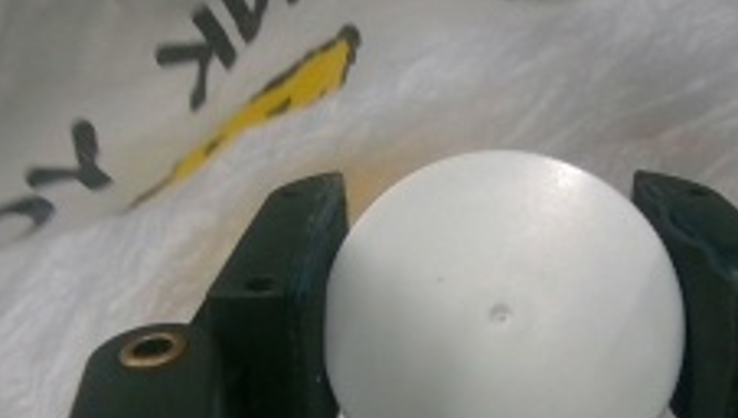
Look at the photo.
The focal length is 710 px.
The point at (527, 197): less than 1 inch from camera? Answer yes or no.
No.
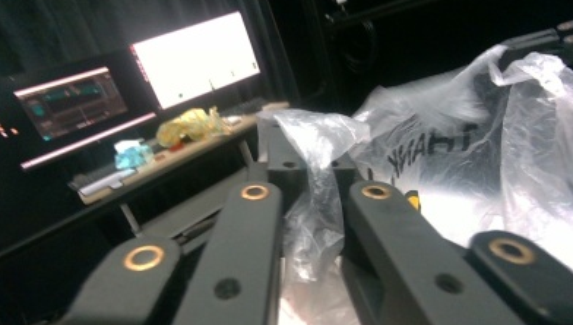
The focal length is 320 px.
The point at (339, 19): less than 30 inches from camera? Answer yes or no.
No.
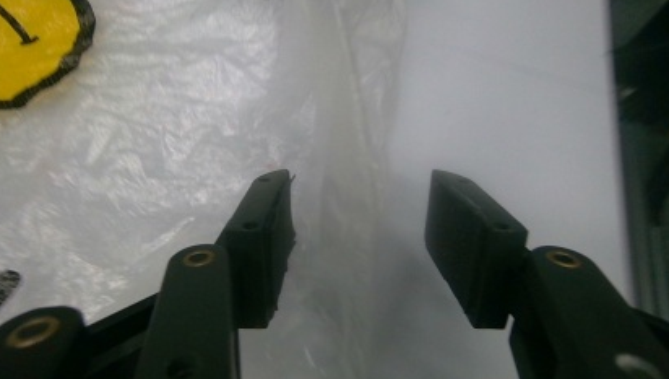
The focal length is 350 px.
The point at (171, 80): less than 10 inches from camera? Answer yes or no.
Yes.
